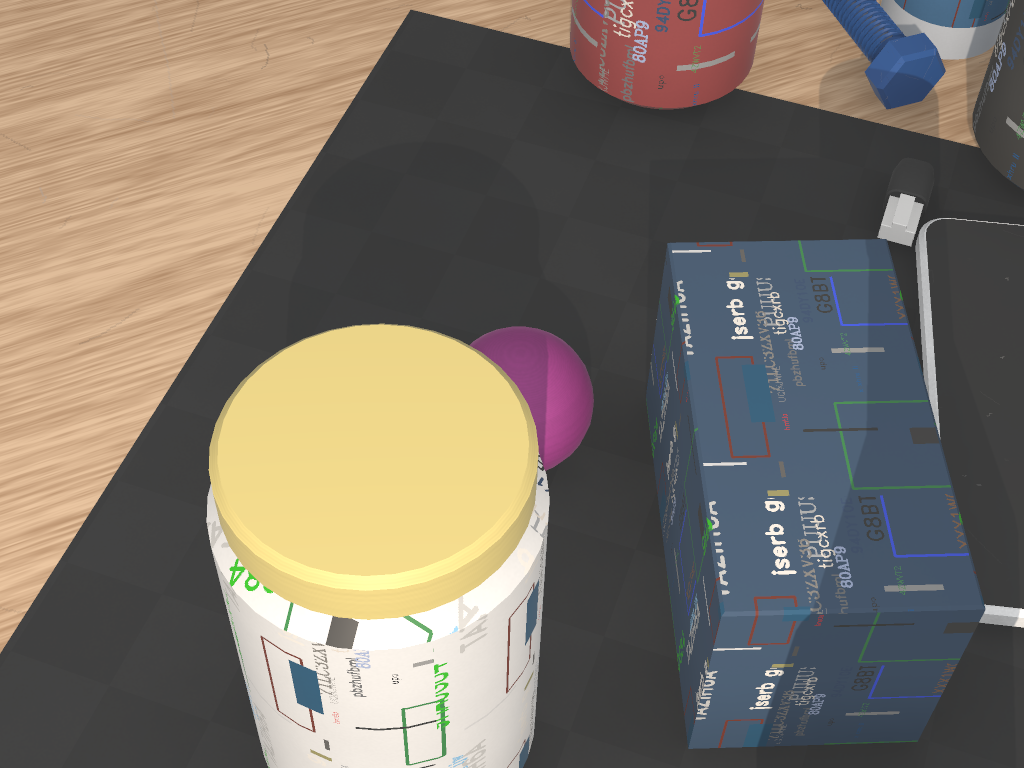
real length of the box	13.6 centimetres
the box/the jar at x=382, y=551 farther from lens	the box
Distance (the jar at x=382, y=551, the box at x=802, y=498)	12.2 centimetres
